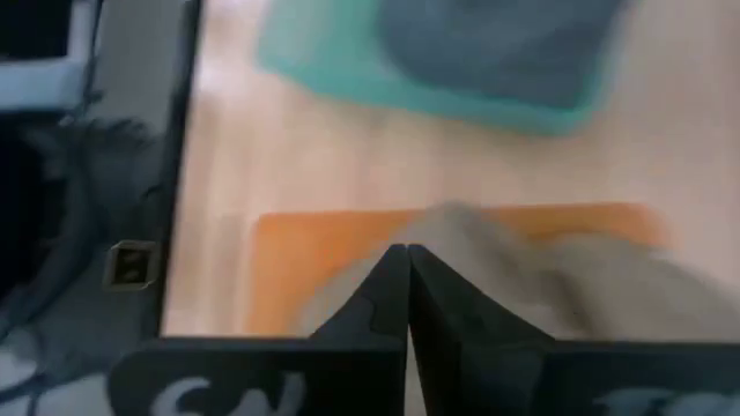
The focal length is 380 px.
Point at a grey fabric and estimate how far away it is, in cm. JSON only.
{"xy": [500, 47], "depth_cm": 29.4}
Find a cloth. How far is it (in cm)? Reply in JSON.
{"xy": [661, 304], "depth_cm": 19.6}
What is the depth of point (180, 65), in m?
0.437
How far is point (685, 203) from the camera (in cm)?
24.0
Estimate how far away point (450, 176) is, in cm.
29.9
